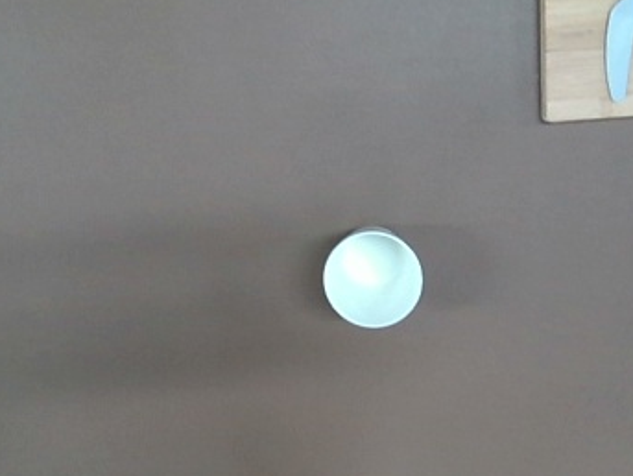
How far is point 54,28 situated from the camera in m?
0.613

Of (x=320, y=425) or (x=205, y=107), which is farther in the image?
(x=320, y=425)

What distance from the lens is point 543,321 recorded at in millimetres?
633

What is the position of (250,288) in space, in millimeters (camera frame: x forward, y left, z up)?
(646, 60, -47)

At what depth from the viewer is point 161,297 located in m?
0.652

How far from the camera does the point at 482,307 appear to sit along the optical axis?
24.98 inches

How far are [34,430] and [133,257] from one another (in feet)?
0.680

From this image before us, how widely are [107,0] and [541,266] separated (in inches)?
16.90

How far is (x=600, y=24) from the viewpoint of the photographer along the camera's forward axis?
1.889 feet

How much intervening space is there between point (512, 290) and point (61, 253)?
405 mm

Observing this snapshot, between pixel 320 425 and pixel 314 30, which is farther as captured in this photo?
pixel 320 425

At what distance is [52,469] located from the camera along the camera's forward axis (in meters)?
0.694

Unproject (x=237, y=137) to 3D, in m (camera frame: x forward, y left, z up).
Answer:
(0.621, 0.067, 0.085)

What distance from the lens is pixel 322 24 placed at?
59.8cm

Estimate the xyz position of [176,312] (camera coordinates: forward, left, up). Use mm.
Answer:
(654, 128, -69)

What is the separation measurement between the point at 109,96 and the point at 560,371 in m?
0.466

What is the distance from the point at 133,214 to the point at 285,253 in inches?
5.43

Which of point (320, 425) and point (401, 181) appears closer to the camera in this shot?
point (401, 181)

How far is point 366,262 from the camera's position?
1.941 feet

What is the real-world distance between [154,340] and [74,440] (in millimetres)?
135

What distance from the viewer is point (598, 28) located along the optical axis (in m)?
0.577
